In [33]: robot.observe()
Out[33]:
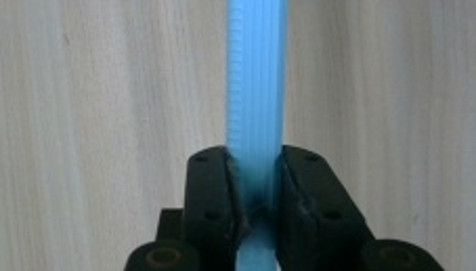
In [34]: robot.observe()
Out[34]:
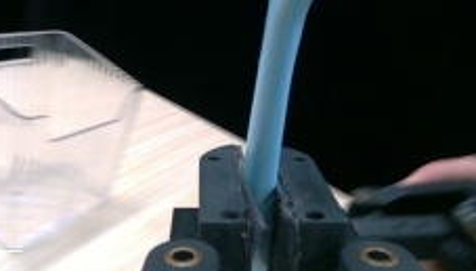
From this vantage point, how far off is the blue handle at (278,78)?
~8.3 cm.
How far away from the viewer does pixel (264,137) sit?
~8.8 cm.
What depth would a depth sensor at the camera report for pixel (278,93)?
~8.4 cm.
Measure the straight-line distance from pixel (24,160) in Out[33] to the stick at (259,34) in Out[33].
~14.5 cm.
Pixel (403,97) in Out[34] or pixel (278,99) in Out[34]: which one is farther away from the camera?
Pixel (403,97) in Out[34].
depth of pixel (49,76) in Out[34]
~34.8 cm.
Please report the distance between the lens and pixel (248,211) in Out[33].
~8.8 cm.
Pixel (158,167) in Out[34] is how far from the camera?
~44.0 cm.
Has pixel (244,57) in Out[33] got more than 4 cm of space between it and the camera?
Yes.
